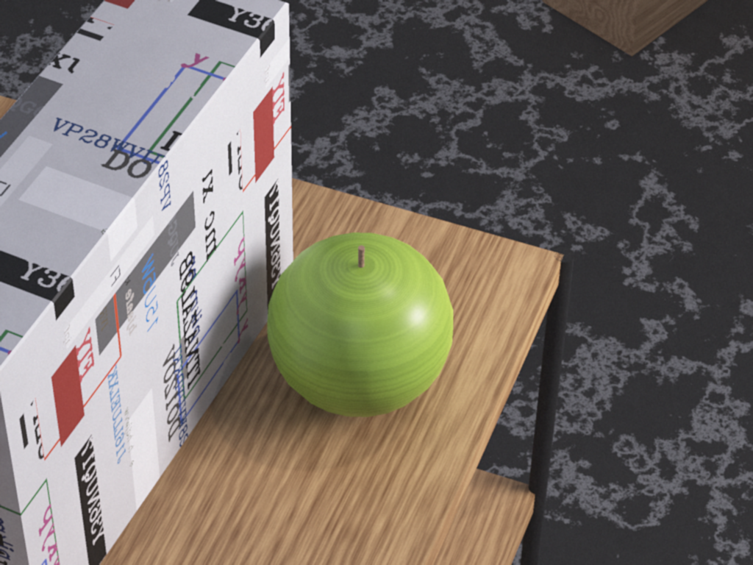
How far from the camera would you say the point at (93, 2) is?
=> around 9.0 ft
Determine whether the point at (351, 53) is located at a distance greater than 6 ft from the camera.
=> yes
Need depth of the point at (63, 93) from the camera.
=> around 2.7 ft
Depth to the point at (148, 23), please.
=> around 2.8 ft
Depth reading at the point at (208, 516)?
=> around 2.9 ft
the point at (536, 9) further from lens than the point at (545, 546)
=> yes
how far between the point at (351, 53) and the point at (93, 2)
=> around 1.1 ft
Distance between the point at (63, 93) and the point at (545, 546) please
=> around 4.7 ft
